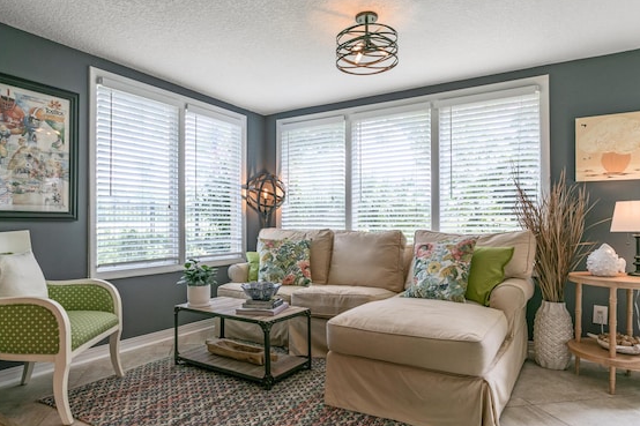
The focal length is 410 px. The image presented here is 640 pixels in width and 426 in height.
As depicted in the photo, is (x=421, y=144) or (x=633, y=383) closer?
(x=633, y=383)

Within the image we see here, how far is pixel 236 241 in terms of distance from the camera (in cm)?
469

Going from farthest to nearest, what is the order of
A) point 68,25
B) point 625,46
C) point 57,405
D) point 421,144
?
point 421,144, point 625,46, point 68,25, point 57,405

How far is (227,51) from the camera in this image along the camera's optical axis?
320cm

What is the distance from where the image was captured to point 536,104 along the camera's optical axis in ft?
12.0

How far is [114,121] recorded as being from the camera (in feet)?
11.2

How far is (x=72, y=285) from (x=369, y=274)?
7.65 feet

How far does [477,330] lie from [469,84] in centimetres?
264

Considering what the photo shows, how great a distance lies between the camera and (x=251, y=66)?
3.53m

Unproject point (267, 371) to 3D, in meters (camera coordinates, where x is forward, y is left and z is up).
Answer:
(2.60, 0.34, -1.02)

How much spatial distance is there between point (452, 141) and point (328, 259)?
1642mm

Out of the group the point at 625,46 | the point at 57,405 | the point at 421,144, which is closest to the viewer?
the point at 57,405

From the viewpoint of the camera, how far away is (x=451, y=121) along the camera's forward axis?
401 centimetres

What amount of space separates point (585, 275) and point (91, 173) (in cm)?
379

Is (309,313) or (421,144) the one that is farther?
(421,144)

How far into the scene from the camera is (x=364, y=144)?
4484 millimetres

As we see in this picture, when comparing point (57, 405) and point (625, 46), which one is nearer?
point (57, 405)

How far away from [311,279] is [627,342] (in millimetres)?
2396

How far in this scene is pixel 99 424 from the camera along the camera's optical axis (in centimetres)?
211

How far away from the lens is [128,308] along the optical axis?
343cm

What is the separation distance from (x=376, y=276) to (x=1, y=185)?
2.90 m

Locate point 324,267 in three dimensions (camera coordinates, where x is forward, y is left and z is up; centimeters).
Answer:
(393, -4, -52)

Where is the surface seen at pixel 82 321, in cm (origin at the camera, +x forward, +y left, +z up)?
(241, 144, -66)
